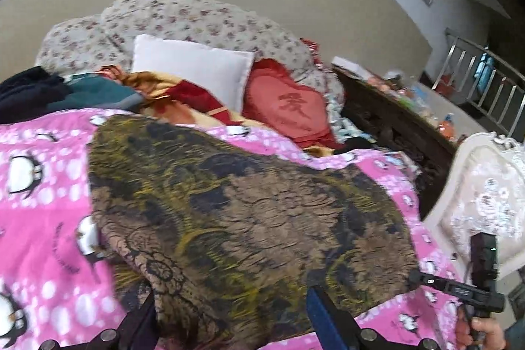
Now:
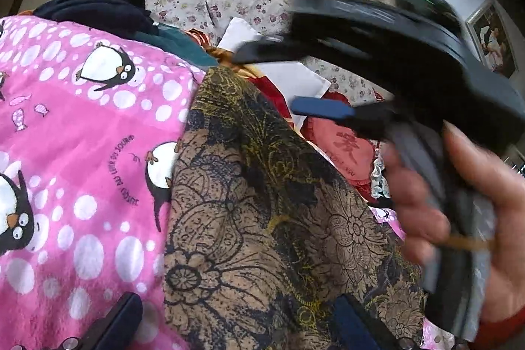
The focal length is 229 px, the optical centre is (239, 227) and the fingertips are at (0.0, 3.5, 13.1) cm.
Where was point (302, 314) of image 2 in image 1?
[238, 306]
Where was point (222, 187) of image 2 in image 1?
[127, 235]
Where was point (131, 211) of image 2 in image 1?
[77, 278]
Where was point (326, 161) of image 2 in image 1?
[234, 154]
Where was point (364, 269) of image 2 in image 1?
[313, 236]
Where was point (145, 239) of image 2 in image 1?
[91, 292]
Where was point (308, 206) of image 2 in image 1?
[220, 209]
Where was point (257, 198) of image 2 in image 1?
[161, 230]
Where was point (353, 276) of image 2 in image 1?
[300, 248]
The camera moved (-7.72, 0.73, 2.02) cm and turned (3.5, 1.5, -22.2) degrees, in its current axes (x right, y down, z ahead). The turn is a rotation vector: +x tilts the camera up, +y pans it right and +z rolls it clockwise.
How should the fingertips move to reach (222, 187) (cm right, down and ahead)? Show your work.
Match in image 1: (127, 235)
Lens distortion: too large to triangulate
Estimated depth ≈ 12.8 cm
Right of the camera = (x - centre x) · depth / focal length = (222 - 239) · 12.8 / 229 = -1.0 cm
Down from the camera = (y - centre y) · depth / focal length = (187 - 227) · 12.8 / 229 = -2.2 cm
From the fingertips = (right, down, depth) - fingertips = (-1.0, -2.2, 12.8) - (0.0, 3.5, 13.1) = (-1.0, -5.7, -0.3) cm
Is that point where the fingertips would close? no
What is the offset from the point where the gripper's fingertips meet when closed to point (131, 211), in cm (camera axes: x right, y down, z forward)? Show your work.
Match in image 1: (77, 278)
Lens distortion: too large to triangulate
Estimated depth ≈ 11.7 cm
Right of the camera ≈ -6.0 cm
Down from the camera ≈ -0.9 cm
From the fingertips = (right, down, depth) - fingertips = (-6.0, -0.9, 11.7) - (0.0, 3.5, 13.1) = (-6.0, -4.4, -1.4) cm
Is that point where the fingertips would close? no
